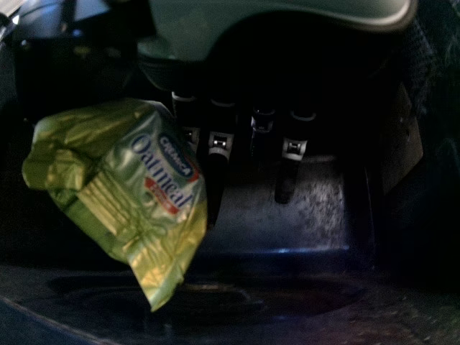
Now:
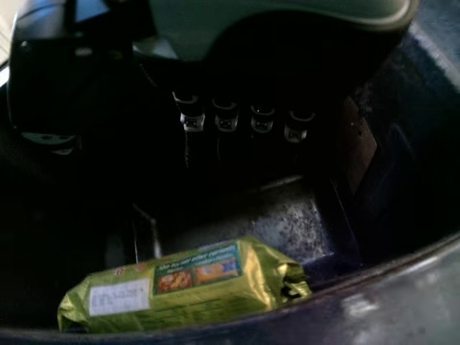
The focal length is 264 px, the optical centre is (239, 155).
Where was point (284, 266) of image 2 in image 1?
moved
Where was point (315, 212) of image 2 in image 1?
[340, 199]
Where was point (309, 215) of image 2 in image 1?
[333, 201]
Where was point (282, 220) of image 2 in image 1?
[305, 199]
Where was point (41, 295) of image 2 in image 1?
[43, 237]
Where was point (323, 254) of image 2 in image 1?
[338, 245]
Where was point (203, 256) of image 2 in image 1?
moved
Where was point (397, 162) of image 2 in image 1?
[441, 183]
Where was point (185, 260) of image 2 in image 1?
moved
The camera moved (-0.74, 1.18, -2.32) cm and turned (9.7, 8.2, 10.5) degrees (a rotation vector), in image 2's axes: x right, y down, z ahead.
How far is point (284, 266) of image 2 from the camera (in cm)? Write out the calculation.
In image 1: it moved, so can't triangulate
Estimated depth ≈ 11.7 cm
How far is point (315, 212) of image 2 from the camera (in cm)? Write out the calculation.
In image 1: (340, 199)
Lens distortion: too large to triangulate
Estimated depth ≈ 33.8 cm
